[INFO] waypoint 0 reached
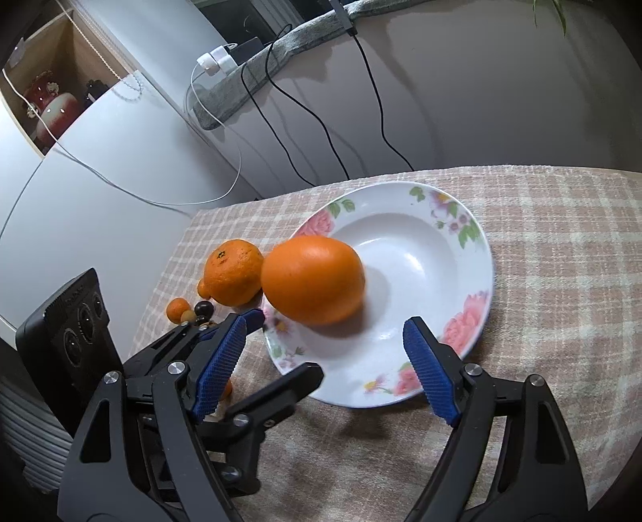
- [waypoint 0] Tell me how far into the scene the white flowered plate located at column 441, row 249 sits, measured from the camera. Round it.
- 17 centimetres
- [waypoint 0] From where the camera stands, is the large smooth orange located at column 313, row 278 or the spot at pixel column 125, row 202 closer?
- the large smooth orange located at column 313, row 278
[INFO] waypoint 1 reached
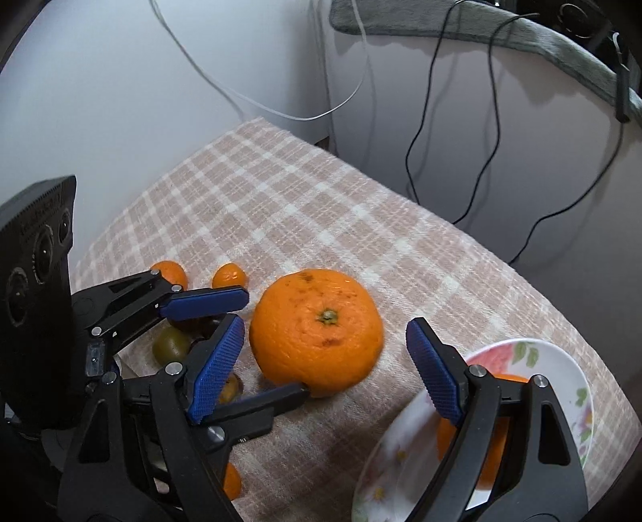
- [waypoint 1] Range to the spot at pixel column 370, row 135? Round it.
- 42 centimetres
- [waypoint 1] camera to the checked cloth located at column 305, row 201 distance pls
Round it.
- 23 centimetres
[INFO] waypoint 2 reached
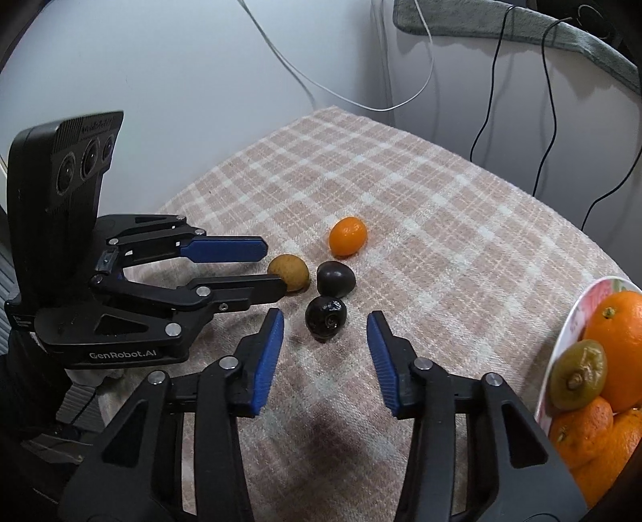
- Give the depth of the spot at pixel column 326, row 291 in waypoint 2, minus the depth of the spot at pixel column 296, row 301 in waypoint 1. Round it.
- 3 centimetres
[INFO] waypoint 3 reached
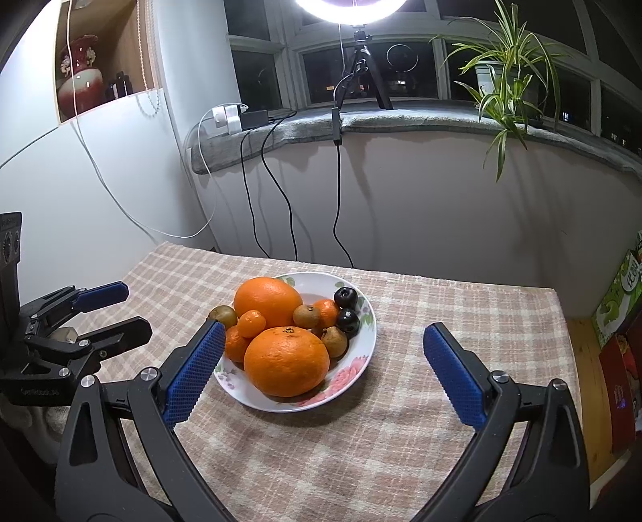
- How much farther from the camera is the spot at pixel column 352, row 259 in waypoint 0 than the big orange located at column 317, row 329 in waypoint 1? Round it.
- 5 centimetres
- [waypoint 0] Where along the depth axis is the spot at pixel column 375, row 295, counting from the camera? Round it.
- 19 centimetres
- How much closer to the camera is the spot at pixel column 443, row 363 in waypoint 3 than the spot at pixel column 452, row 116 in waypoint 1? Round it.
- 19 centimetres
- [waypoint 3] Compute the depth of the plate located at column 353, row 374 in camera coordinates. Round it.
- 20 centimetres
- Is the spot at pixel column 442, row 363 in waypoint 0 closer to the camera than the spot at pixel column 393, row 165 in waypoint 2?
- yes
